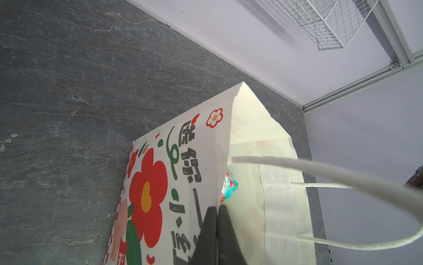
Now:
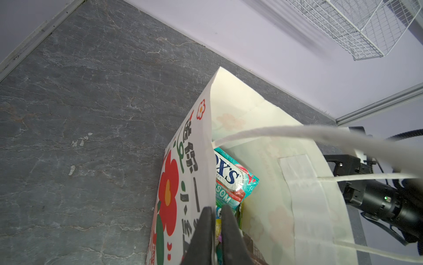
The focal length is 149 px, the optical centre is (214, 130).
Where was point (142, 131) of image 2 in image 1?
[91, 128]
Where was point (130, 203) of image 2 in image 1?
[78, 213]
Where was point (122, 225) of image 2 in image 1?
[69, 240]
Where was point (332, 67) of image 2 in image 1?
[300, 55]
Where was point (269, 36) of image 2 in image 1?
[239, 19]
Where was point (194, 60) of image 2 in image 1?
[156, 42]
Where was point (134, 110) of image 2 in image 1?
[78, 103]
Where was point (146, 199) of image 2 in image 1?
[100, 206]
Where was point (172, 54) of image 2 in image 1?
[128, 34]
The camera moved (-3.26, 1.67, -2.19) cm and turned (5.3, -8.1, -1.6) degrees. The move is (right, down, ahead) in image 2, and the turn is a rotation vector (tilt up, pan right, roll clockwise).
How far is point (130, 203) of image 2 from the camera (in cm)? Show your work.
Same point in image 1: (78, 213)
Lens distortion: small, but non-square pixels can throw off triangulation
Depth ≈ 29.2 cm
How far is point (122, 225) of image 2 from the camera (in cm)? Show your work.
Same point in image 1: (69, 240)
Lens distortion: small, but non-square pixels can throw off triangulation
Depth ≈ 27.5 cm
